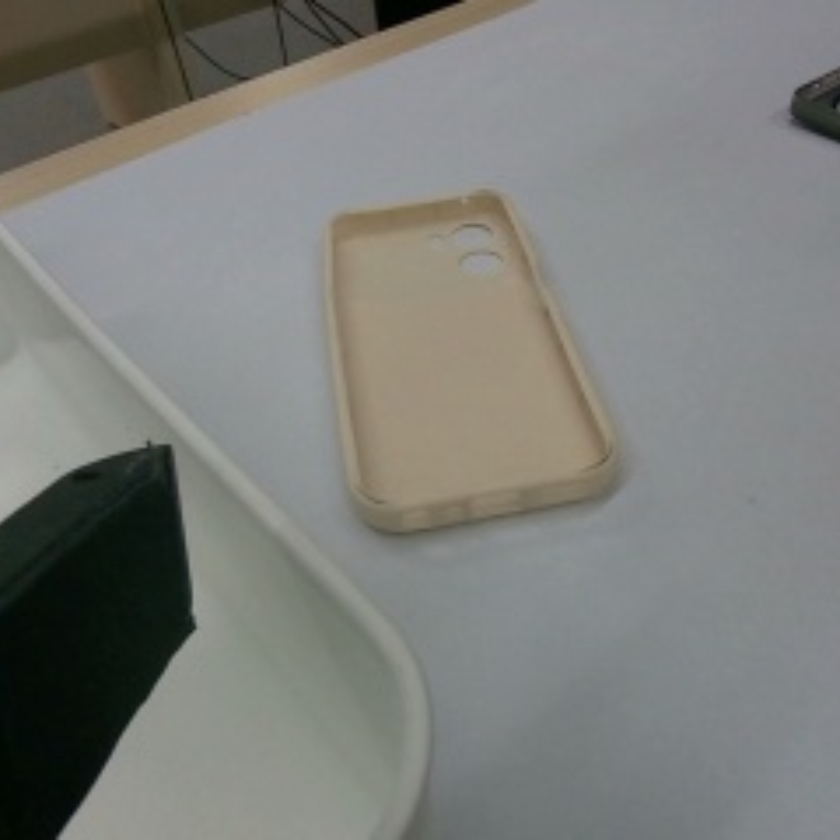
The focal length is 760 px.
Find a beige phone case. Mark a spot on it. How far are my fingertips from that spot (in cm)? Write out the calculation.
Where the fingertips would meet: at (535, 471), depth ≈ 11.4 cm
Beige phone case: at (474, 428), depth ≈ 24.9 cm
Ahead = object depth − fingertip depth = 24.9 − 11.4 = 13.5 cm
Right of the fingertips ≈ -0.9 cm
Down from the fingertips ≈ -0.5 cm
Distance = √(ahead² + right² + down²) = √(13.5² + (-0.9)² + (-0.5)²) = 13.5 cm
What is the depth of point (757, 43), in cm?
46.8
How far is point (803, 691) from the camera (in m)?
0.18
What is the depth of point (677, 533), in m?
0.22
